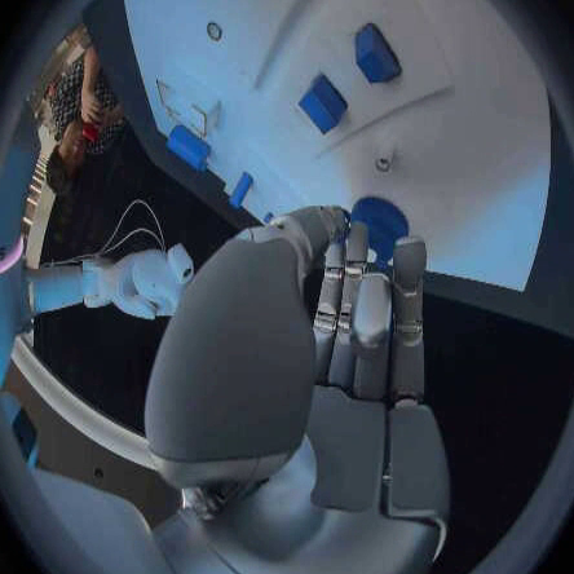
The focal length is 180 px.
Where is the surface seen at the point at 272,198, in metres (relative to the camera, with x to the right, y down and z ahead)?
(-0.022, -0.103, 0.243)

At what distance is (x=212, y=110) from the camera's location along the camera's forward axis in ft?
0.40

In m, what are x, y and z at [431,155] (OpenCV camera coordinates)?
(0.084, -0.061, 0.070)

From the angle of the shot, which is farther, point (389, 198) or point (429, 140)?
point (389, 198)

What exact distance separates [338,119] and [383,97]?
1.02 inches

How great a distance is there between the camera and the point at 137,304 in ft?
0.84

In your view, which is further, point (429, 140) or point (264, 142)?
point (264, 142)

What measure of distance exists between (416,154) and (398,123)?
0.067 feet

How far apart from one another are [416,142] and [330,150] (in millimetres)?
65

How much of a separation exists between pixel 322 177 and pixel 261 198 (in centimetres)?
13.5

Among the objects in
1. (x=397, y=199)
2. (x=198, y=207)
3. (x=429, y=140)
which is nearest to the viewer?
(x=429, y=140)

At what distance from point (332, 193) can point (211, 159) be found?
8.12 inches

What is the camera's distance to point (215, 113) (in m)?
0.13

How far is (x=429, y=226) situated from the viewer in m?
0.12

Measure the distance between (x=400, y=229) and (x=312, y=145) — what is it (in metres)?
0.09

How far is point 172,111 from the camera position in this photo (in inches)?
5.42

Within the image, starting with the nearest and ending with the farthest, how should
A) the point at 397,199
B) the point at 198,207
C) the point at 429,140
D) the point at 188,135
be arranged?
the point at 429,140 → the point at 397,199 → the point at 188,135 → the point at 198,207

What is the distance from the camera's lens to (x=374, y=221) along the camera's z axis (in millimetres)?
139

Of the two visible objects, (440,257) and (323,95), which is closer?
(323,95)

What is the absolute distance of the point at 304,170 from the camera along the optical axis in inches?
6.10

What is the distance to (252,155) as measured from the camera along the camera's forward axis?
17.8cm

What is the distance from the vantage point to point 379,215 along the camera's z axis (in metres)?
0.13

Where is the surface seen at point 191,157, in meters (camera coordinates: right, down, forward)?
(-0.133, -0.143, 0.198)
